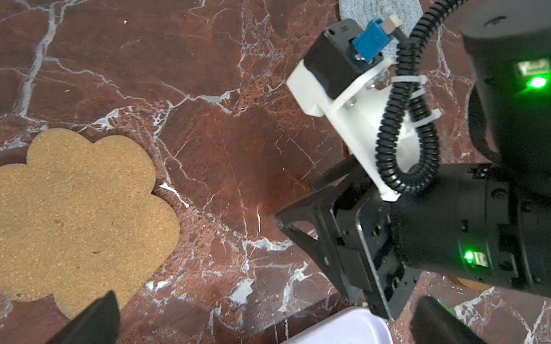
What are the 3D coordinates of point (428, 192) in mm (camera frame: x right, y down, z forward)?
(79, 9, 166)

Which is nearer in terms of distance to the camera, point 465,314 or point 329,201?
point 329,201

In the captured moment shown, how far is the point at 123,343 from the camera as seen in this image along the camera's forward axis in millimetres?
228

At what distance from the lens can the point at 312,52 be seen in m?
0.17

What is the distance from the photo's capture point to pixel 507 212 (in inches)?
5.47

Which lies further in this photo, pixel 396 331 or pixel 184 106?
pixel 396 331

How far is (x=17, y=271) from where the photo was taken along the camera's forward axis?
0.20 meters

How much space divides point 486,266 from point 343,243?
0.215ft

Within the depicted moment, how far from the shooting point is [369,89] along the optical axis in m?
0.17

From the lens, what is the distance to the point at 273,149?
27.5cm

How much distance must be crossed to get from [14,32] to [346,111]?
9.40 inches

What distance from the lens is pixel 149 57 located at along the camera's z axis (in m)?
0.24

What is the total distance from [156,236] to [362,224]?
0.493ft

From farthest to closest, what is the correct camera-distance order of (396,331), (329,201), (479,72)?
1. (396,331)
2. (329,201)
3. (479,72)

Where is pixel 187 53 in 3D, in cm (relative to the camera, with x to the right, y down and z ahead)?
(-7.5, -9.5, 25.2)

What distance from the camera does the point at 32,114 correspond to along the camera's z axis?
211 millimetres

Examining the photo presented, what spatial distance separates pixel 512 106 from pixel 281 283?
0.703ft

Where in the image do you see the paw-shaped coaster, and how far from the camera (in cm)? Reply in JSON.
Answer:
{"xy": [77, 217], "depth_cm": 21.4}
